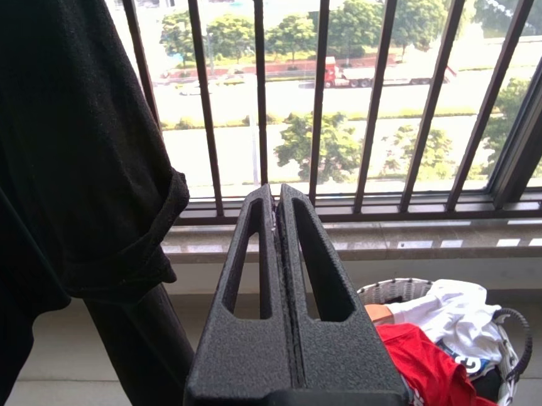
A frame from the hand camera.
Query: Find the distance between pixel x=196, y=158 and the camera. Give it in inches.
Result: 41.7 in.
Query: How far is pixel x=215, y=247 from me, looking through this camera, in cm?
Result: 111.8 cm.
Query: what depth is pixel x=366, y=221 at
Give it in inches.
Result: 45.7 in.
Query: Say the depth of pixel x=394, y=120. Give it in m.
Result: 0.999 m.
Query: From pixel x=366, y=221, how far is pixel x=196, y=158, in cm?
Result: 49.9 cm.
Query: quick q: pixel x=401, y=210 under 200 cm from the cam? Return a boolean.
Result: True
